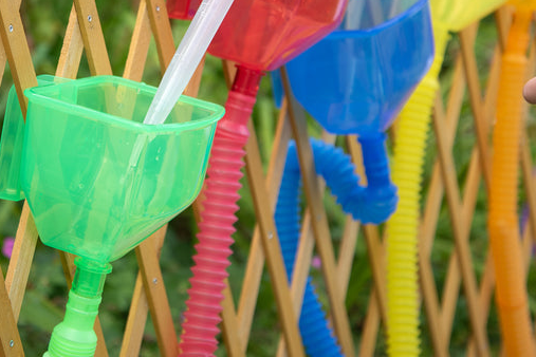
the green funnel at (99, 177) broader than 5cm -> yes
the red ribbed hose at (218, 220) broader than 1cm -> yes
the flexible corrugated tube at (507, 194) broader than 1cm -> yes
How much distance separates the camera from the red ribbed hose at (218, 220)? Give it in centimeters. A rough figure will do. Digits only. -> 87
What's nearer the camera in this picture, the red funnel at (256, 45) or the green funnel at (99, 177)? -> green funnel
